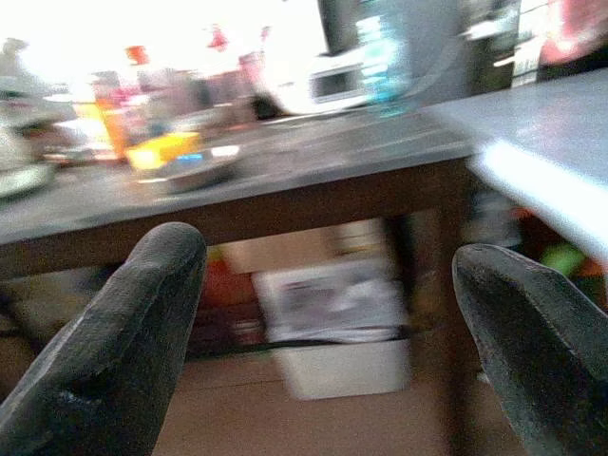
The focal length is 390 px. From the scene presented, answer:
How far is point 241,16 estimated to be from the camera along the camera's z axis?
105.3cm

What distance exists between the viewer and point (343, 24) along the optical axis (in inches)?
33.22

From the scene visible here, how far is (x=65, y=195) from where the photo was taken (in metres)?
0.773

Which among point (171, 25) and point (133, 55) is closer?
point (133, 55)

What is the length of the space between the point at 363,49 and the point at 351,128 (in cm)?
24.4

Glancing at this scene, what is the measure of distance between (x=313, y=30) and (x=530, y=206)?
0.683 metres

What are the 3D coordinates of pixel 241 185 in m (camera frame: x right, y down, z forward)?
(-0.093, -0.060, 0.544)

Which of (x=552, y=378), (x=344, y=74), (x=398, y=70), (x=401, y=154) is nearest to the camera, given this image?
(x=552, y=378)

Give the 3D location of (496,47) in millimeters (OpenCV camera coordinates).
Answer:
(436, -418, 881)

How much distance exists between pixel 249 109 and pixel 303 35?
0.740 feet

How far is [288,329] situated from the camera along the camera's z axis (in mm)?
935

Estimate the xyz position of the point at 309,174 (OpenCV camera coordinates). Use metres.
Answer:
(0.002, -0.073, 0.527)

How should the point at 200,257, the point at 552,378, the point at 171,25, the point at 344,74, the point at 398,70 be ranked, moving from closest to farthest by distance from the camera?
1. the point at 552,378
2. the point at 200,257
3. the point at 398,70
4. the point at 344,74
5. the point at 171,25

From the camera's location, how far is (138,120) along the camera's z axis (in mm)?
1008

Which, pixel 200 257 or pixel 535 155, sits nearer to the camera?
pixel 200 257

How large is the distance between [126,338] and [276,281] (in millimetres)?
1054

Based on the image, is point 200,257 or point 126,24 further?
point 126,24

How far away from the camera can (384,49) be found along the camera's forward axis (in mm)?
701

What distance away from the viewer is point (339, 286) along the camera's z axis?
104.2 centimetres

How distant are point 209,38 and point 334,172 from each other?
62.5 cm

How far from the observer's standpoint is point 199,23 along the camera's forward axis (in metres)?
1.061

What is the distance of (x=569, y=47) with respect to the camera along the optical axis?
66.5 centimetres

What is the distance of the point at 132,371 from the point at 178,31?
1.208m
